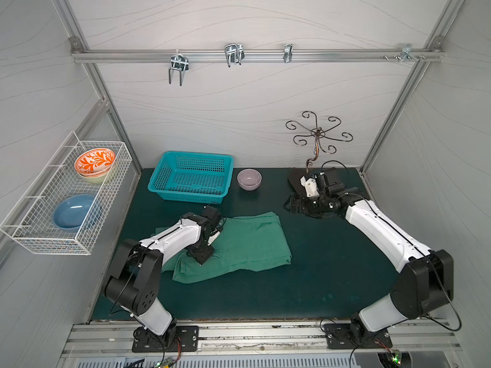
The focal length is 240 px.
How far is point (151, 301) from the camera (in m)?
0.477
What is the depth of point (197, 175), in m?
1.205
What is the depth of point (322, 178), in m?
0.675
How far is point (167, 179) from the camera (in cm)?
116.0
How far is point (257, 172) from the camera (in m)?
1.139
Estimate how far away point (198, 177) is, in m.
1.197
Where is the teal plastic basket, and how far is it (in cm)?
(209, 174), 120.1 cm
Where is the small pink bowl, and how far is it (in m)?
(249, 179), 1.145 m
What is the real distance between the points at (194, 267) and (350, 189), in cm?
59.5
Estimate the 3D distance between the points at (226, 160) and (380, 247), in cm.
78.7
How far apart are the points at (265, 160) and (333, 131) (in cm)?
38.0
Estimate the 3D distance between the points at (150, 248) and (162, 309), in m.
0.221
